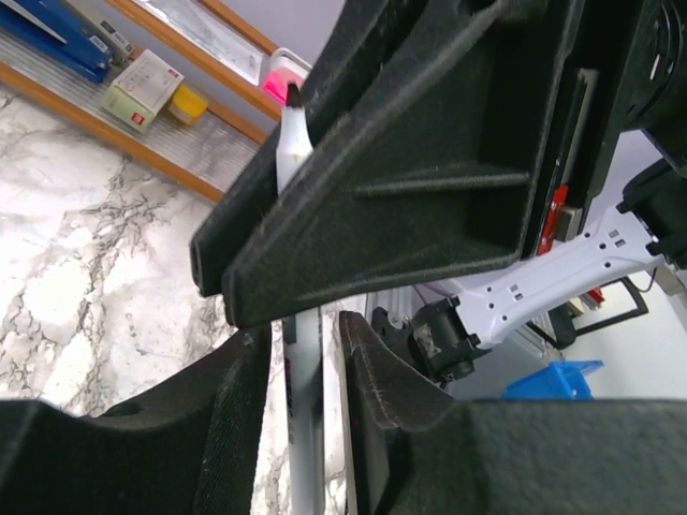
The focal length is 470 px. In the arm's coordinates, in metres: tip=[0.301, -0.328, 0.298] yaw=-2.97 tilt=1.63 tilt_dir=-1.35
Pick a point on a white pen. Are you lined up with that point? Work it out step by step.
White pen: at (302, 335)
Spot straight below the gripper: (304, 320)
Offset right in the image ≈ -0.015 m
Offset up in the image ≈ -0.023 m
Image right, in the arm's axes = (cos(yaw), sin(yaw)) = (cos(-2.97), sin(-2.97)) = (-0.985, -0.171)
Image up, in the arm's axes = (-sin(yaw), cos(yaw)) = (0.171, -0.985)
Move = offset right × image right + offset up × image up = -0.015 × (-0.985, -0.171) + (-0.023) × (0.171, -0.985) = (0.011, 0.025) m
Target = tip + move = (0.301, -0.328) + (0.011, 0.025) = (0.312, -0.303) m
Length of the move = √(0.011² + 0.025²) = 0.027 m
Lined up (within 0.02 m)? 0.027 ≥ 0.02, so no
